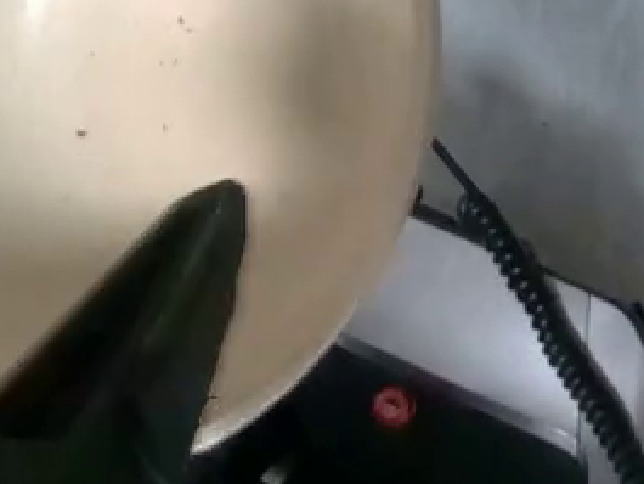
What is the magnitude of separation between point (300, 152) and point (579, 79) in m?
0.58

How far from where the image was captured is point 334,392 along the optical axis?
53.7 centimetres

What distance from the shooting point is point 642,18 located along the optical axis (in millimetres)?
689

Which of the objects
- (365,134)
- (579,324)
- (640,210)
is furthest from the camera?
(640,210)

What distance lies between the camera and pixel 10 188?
209 millimetres

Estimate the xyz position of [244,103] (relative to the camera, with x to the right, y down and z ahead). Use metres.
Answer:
(-0.018, -0.035, 0.207)

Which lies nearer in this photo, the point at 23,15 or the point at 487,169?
the point at 23,15

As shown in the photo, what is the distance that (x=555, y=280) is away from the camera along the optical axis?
1.587 feet

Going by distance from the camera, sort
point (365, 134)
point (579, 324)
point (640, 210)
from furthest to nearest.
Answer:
point (640, 210)
point (579, 324)
point (365, 134)

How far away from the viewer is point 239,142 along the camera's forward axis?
209 mm

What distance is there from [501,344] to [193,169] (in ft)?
1.06

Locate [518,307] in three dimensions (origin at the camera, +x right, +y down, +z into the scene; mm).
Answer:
(122, 41, 482)

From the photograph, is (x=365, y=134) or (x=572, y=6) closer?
(x=365, y=134)

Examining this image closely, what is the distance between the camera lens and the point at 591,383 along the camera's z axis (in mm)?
464

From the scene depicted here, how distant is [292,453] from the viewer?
55.8 centimetres

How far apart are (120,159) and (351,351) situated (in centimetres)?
33.8

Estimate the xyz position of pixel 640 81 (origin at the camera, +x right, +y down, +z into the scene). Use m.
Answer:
(0.291, -0.148, 0.689)

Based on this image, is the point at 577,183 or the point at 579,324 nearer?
the point at 579,324

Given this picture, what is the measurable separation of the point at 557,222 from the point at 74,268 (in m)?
0.58

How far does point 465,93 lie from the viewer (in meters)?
0.75

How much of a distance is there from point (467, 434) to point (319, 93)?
0.36 meters

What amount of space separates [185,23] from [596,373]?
1.156ft

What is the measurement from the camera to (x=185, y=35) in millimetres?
210
